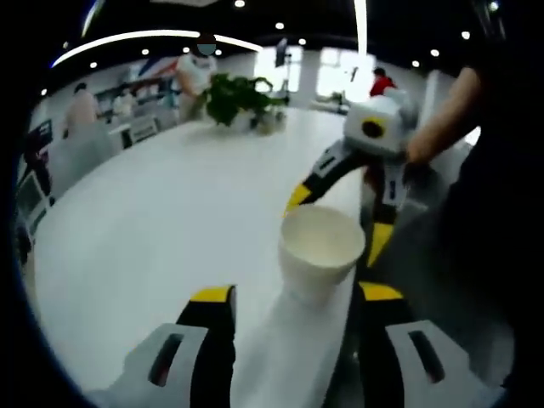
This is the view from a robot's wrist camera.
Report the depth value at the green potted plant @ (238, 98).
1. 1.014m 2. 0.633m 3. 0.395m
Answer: 2
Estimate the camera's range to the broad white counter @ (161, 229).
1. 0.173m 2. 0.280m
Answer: 2
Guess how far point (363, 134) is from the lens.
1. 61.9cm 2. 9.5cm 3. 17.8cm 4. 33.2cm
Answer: 3
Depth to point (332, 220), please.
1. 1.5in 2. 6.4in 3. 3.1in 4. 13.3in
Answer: 2
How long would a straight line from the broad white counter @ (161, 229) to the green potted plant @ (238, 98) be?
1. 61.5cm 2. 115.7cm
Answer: 1
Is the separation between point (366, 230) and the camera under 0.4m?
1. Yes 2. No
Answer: 1
